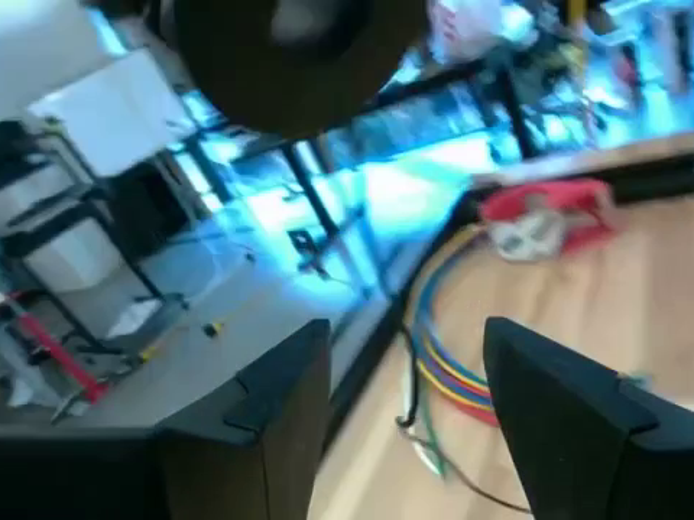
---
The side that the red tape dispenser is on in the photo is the right.
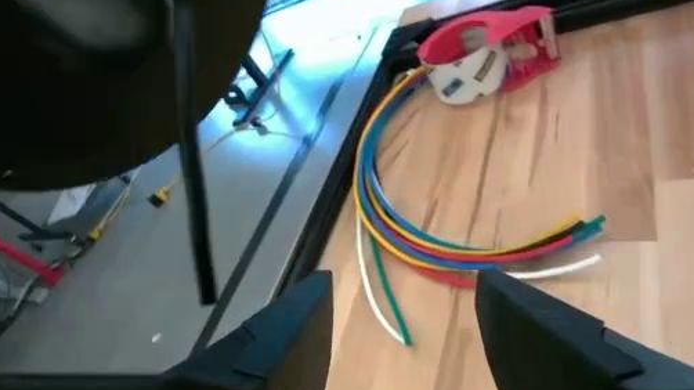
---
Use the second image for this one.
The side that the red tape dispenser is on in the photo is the right.
